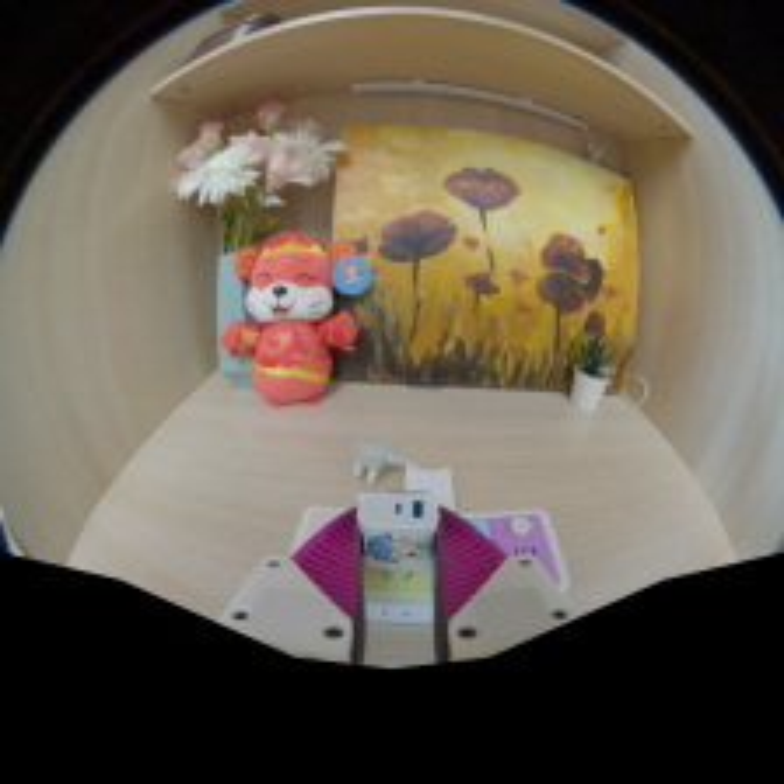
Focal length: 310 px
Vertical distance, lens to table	21 centimetres
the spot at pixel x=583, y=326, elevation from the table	11 centimetres
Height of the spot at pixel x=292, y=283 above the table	16 centimetres
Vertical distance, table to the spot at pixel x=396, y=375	2 centimetres
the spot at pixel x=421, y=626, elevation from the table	0 centimetres
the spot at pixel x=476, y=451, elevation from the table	0 centimetres
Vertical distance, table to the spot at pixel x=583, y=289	17 centimetres
